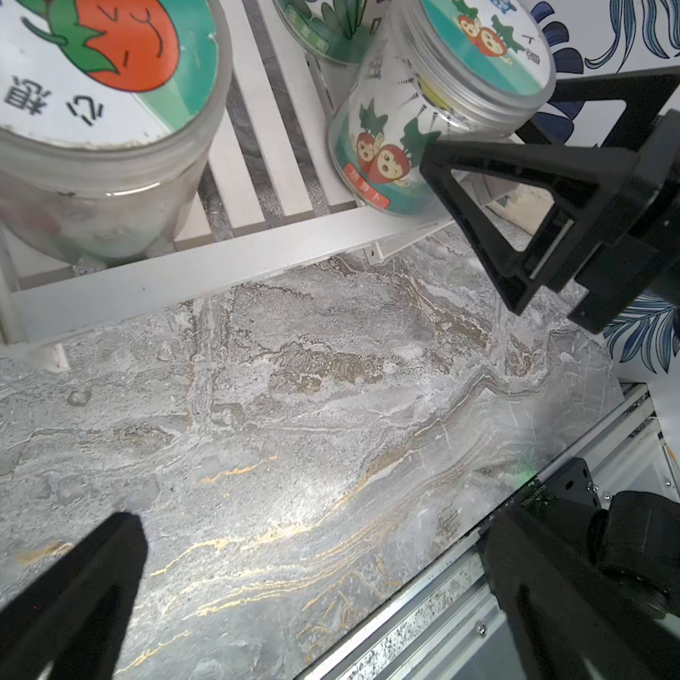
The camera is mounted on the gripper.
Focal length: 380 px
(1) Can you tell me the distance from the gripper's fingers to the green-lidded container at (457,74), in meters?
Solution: 0.172
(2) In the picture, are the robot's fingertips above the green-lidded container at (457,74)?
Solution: no
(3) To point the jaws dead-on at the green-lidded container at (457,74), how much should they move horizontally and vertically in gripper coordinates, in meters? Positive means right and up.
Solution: 0.059, 0.102
